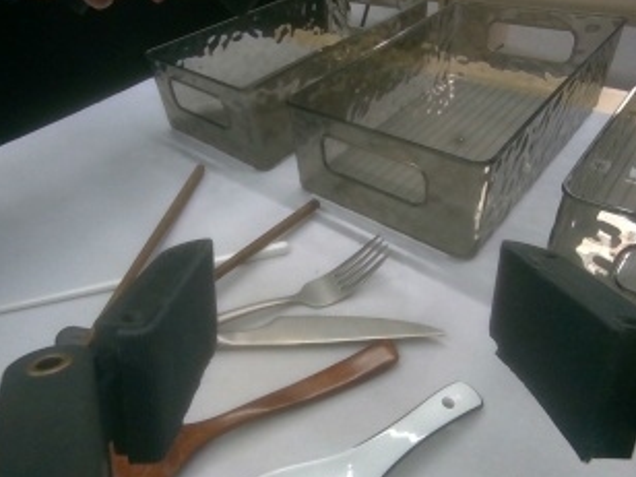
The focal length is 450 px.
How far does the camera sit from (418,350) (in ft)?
0.816

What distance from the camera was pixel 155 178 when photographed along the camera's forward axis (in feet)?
1.320

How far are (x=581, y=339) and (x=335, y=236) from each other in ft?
0.825

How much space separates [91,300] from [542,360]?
0.292m

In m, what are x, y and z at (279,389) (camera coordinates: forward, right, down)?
(0.239, -0.020, 0.080)

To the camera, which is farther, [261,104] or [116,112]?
[116,112]

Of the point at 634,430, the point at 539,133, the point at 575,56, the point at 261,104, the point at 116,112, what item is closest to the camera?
the point at 634,430

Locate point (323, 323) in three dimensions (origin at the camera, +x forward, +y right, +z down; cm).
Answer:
(26.4, 0.3, 5.0)

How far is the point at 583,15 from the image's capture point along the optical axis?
1.274ft

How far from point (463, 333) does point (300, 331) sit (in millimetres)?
92

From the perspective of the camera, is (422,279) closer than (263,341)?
No

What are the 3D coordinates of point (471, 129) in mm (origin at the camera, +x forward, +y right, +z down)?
(406, 139, -99)

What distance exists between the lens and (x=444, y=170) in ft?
0.843

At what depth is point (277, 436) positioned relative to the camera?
0.220 meters

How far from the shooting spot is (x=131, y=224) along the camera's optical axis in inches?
14.10

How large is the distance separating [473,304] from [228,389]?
0.491ft

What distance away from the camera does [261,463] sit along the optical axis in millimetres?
212

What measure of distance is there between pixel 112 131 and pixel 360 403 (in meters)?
0.399

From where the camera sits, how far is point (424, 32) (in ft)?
1.386

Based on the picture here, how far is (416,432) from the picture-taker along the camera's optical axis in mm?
204

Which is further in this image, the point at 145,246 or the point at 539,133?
the point at 145,246

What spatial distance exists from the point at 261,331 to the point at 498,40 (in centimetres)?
37.7

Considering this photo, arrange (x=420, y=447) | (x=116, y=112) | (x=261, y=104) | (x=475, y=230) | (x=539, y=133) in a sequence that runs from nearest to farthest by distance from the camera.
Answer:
(x=420, y=447) < (x=475, y=230) < (x=539, y=133) < (x=261, y=104) < (x=116, y=112)
